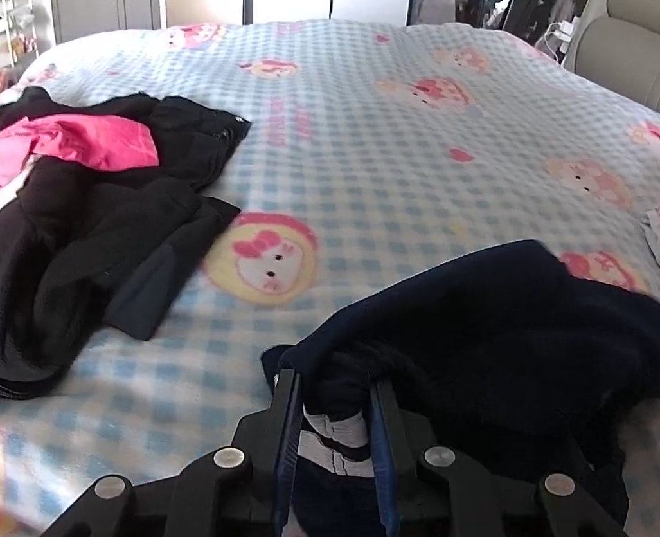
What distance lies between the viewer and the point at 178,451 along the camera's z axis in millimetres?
191

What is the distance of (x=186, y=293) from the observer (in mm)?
301

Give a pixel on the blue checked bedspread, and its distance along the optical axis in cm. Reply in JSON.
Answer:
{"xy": [372, 142], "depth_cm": 53.9}

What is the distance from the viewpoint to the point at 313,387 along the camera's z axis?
0.109 m

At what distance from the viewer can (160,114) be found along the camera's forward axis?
0.515 metres

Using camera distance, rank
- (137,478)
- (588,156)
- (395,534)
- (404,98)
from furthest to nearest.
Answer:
(404,98) > (588,156) > (137,478) > (395,534)

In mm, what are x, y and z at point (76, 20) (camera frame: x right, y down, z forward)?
(-1807, -1787, 1979)

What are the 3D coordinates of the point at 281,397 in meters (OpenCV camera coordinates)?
(-0.012, 0.033, 0.096)

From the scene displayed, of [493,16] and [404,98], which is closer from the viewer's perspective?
[404,98]

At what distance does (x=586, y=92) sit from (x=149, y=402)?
1062mm

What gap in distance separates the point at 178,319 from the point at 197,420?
93 millimetres

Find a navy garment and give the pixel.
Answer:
[500,328]

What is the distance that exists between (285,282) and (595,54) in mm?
1467

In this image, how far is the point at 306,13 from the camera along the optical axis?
1726mm

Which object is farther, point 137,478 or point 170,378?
point 170,378

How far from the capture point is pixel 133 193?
0.352m

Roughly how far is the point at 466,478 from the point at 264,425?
47 millimetres

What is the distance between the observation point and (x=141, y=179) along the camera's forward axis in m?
0.410

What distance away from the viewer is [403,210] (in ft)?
1.368
